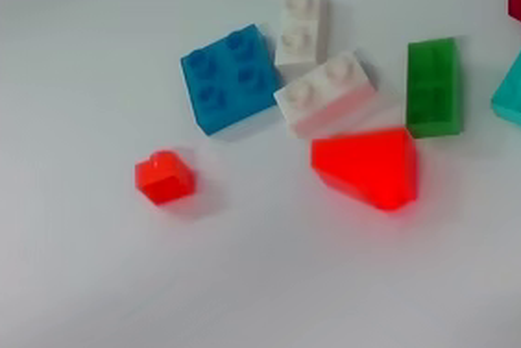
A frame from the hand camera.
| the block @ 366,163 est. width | 2.2cm |
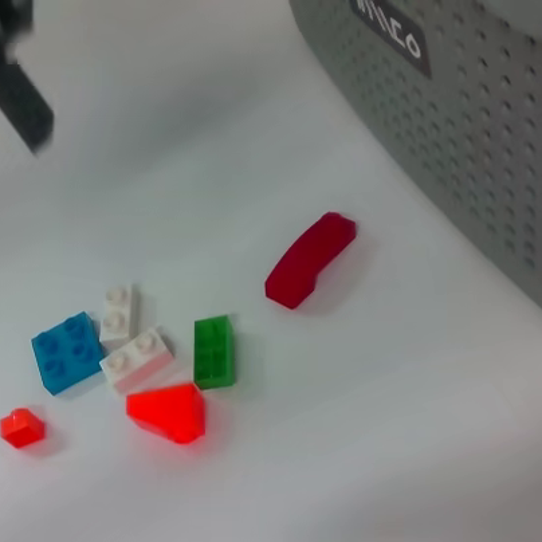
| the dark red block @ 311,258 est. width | 1.8cm |
